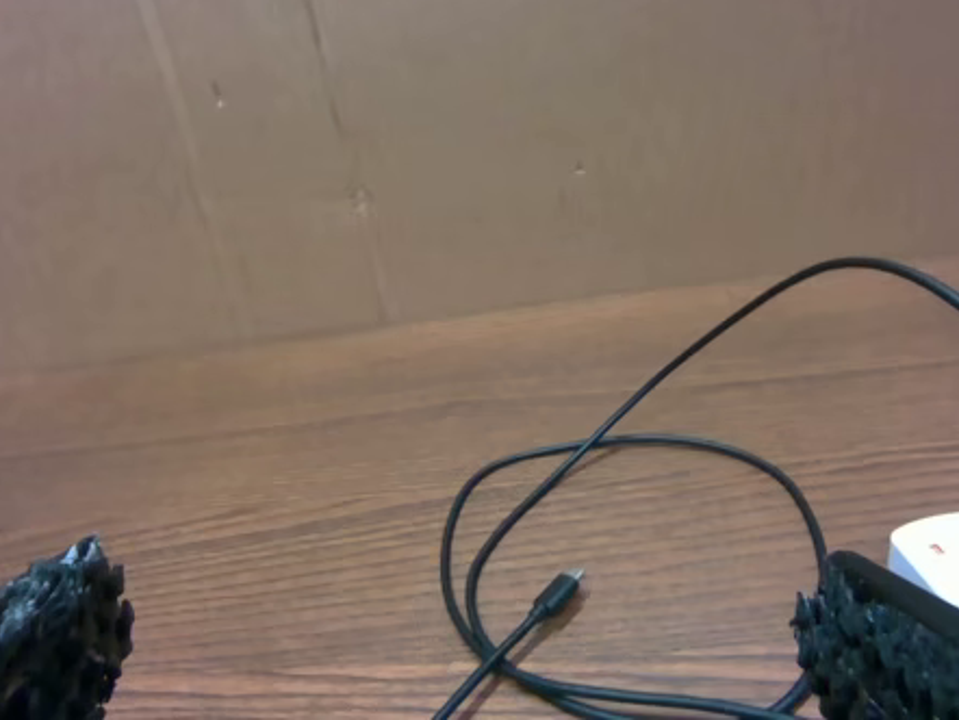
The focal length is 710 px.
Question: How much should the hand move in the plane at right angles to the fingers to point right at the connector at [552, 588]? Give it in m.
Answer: 0.034 to the right, then 0.171 down

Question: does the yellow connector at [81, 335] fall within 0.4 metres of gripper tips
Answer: no yellow connector in this image

